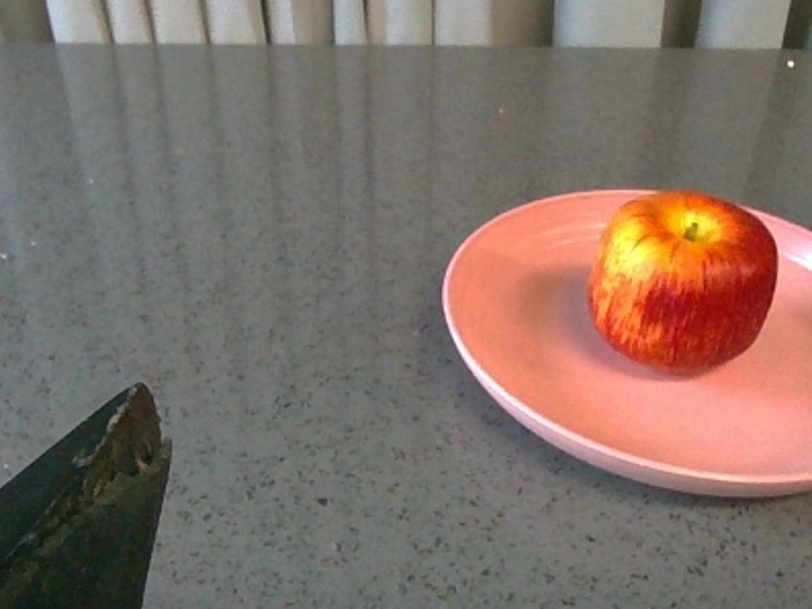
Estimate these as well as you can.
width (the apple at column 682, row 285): 0.07 m
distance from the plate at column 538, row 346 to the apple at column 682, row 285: 0.07 m
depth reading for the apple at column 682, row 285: 0.29 m
